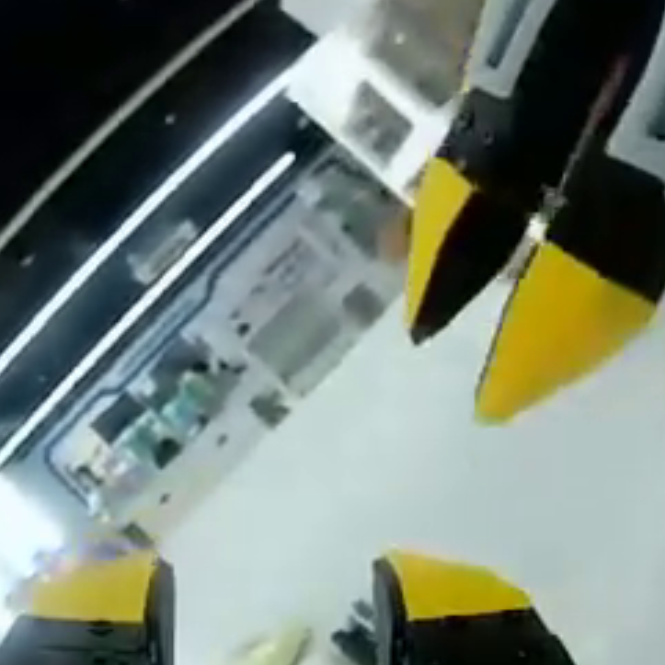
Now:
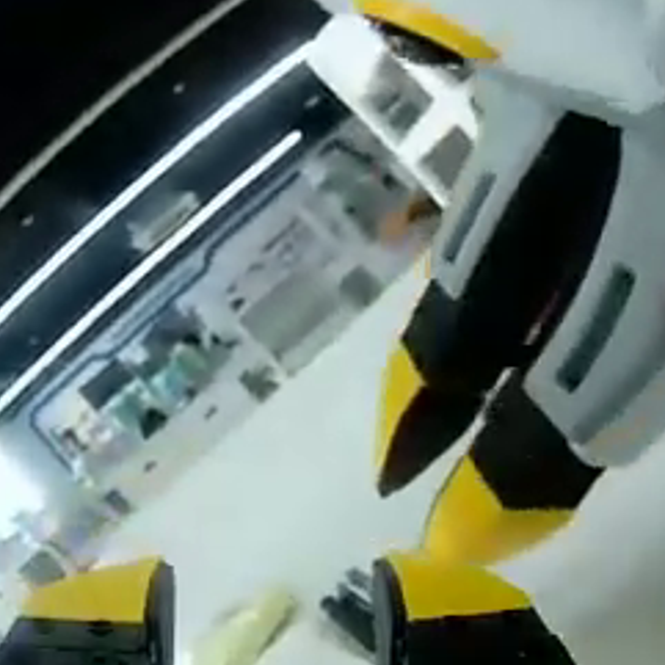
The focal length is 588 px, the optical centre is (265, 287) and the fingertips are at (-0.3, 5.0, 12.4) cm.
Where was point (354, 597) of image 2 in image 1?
[362, 629]
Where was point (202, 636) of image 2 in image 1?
out of view
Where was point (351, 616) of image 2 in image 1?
[359, 647]
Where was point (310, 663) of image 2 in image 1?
out of view
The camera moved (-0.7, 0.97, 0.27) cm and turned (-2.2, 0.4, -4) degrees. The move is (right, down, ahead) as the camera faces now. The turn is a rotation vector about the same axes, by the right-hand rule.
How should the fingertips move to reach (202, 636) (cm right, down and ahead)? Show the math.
Same point in image 1: out of view, so can't triangulate
Depth by eye: about 28.6 cm
Right of the camera: about -3.5 cm
Down from the camera: about 19.5 cm
Offset = (right, down, depth) - fingertips = (-3.5, 19.5, 28.6) - (-0.3, 5.0, 12.4) = (-3.2, 14.5, 16.2) cm
Would the fingertips close on that exact spot? no
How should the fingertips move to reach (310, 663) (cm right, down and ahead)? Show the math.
Same point in image 1: out of view, so can't triangulate
Depth by eye: about 17.7 cm
Right of the camera: about 1.6 cm
Down from the camera: about 13.3 cm
Offset = (right, down, depth) - fingertips = (1.6, 13.3, 17.7) - (-0.3, 5.0, 12.4) = (1.9, 8.3, 5.3) cm
Would the fingertips close on that exact spot? no
